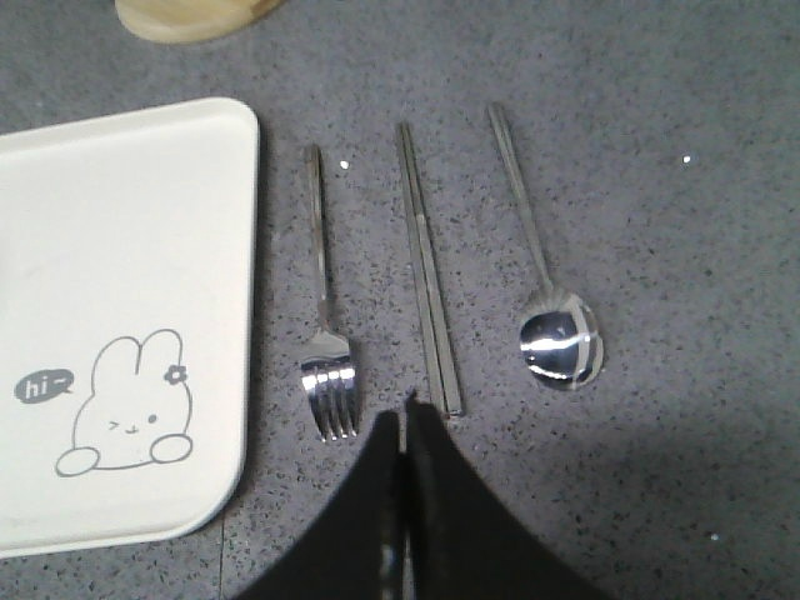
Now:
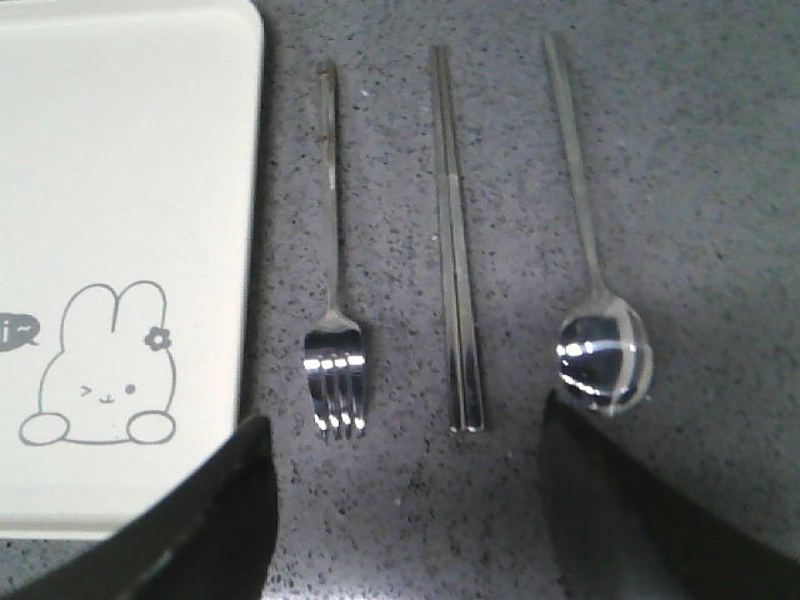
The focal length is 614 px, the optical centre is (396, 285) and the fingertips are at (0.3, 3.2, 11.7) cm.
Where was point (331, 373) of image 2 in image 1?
[326, 385]
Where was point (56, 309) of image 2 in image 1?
[88, 361]
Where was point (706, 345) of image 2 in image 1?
[649, 322]
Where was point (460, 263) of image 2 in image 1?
[431, 282]
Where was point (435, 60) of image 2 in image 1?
[400, 134]
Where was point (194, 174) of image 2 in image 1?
[203, 241]
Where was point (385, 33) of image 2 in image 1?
[358, 119]
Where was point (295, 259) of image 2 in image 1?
[291, 297]
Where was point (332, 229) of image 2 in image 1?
[322, 270]
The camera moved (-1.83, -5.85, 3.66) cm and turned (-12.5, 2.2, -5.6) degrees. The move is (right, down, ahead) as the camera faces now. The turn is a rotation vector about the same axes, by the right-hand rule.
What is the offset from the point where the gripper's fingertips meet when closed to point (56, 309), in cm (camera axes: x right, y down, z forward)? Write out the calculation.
In image 1: (88, 361)
Lens distortion: small
Corrected for the turn = (88, 361) rotated by (12.5, -2.2, 5.6) degrees = (58, 194)
Parallax in y = 194 − 309 = -115 px
Pixels from centre = 194 − 285 = -91 px
Depth = (focal length × move down − pixels from centre × move ahead) / parallax = (614 × (-5.85) − (-91) × 3.66) / (-115) = (-3591.9 − (-333.06)) / (-115) = -3258.84 / (-115) = 28.3 cm
Right of the camera ≈ -15.5 cm
Down from the camera ≈ 1.1 cm
Offset = (right, down, depth) − fingertips = (-15.5, 1.1, 28.3) − (0.3, 3.2, 11.7) = (-15.8, -2.1, 16.6) cm
Between the fingers? no
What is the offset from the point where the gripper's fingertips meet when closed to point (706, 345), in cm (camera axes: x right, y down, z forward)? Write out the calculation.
In image 1: (649, 322)
Lens distortion: small
Corrected for the turn = (649, 322) rotated by (12.5, -2.2, 5.6) degrees = (625, 211)
Parallax in y = 211 − 345 = -134 px
Pixels from centre = 211 − 285 = -74 px
Depth = (focal length × move down − pixels from centre × move ahead) / parallax = (614 × (-5.85) − (-74) × 3.66) / (-134) = (-3591.9 − (-270.84)) / (-134) = -3321.06 / (-134) = 24.8 cm
Right of the camera = (x − centre x) × depth / focal length = (706 − 396) × 24.8 / 614 = 12.5 cm
Down from the camera = (y − centre y) × depth / focal length = (345 − 285) × 24.8 / 614 = 2.4 cm
Offset = (right, down, depth) − fingertips = (12.5, 2.4, 24.8) − (0.3, 3.2, 11.7) = (12.2, -0.8, 13.1) cm
Between the fingers? no
